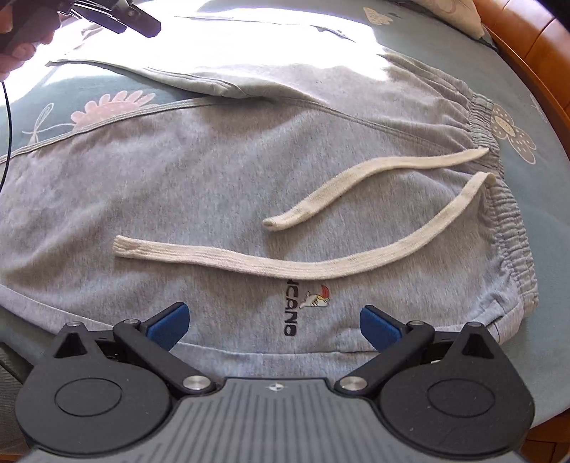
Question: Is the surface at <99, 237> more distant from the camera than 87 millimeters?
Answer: yes

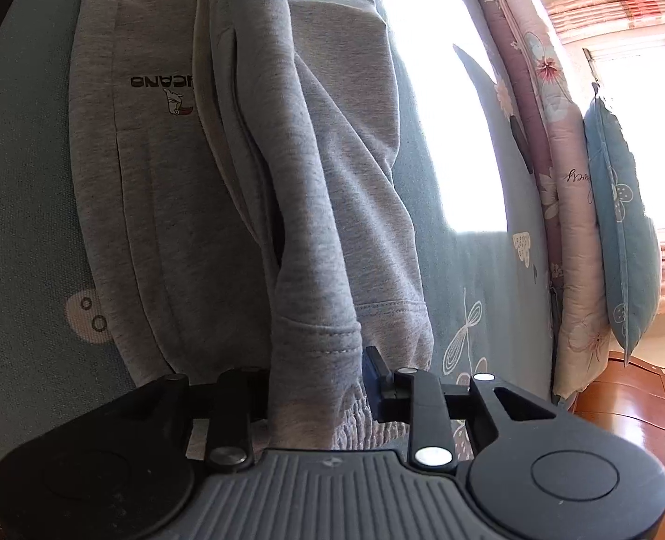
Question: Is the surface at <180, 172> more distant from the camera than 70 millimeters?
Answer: yes

